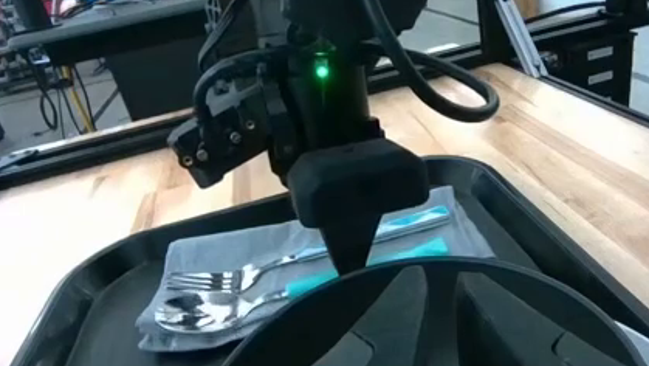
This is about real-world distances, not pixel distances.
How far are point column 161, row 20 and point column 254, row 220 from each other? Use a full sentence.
A straight line from point column 161, row 20 to point column 254, row 220 would be 727 mm long.

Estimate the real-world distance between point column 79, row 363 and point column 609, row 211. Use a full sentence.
Going straight from point column 79, row 363 to point column 609, row 211 covers 388 mm.

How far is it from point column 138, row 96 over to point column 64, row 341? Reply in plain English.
Straight-line distance, point column 138, row 96 to point column 64, row 341: 2620 mm.

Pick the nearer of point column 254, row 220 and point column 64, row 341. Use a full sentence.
Measured from the camera, the closer of point column 254, row 220 and point column 64, row 341 is point column 64, row 341.

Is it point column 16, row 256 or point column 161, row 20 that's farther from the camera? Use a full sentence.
Of point column 16, row 256 and point column 161, row 20, the more distant from the viewpoint is point column 161, row 20.

